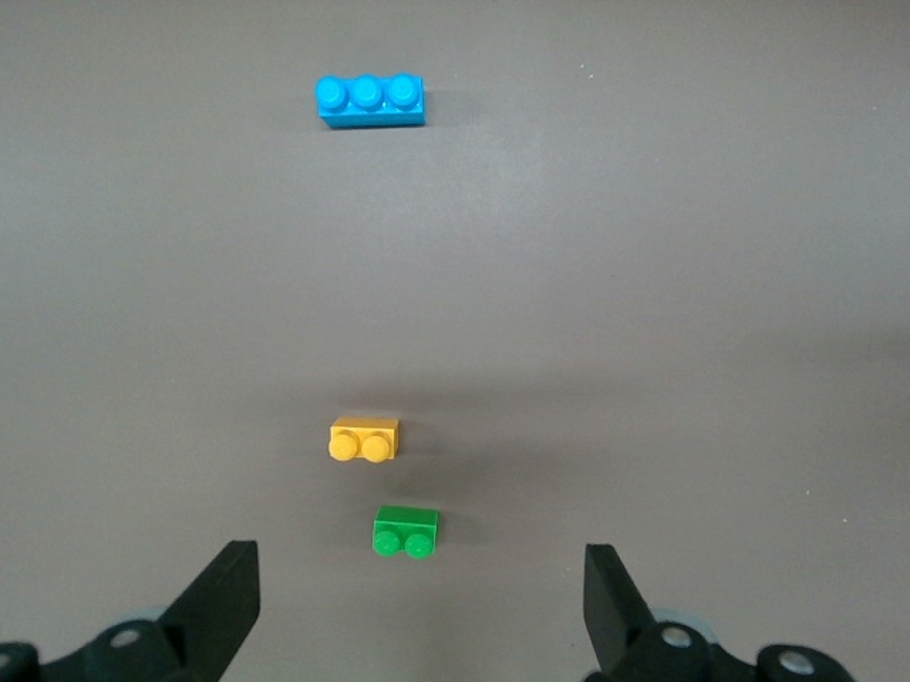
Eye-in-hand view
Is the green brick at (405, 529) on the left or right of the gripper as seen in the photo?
left
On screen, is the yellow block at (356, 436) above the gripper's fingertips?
yes
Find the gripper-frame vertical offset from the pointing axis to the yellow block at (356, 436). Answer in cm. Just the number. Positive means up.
-6
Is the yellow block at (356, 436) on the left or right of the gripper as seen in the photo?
left
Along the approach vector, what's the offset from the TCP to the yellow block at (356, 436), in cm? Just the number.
36
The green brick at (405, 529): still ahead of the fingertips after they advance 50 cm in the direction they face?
no
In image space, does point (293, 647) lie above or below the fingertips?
below
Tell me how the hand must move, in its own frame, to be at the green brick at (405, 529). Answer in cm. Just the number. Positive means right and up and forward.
-4, -15, 37
